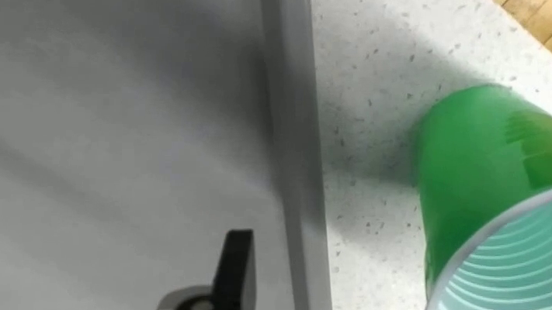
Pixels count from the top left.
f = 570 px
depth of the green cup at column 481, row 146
7.3 in
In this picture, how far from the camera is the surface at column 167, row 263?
11.5 in
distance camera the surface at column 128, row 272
11.6 in
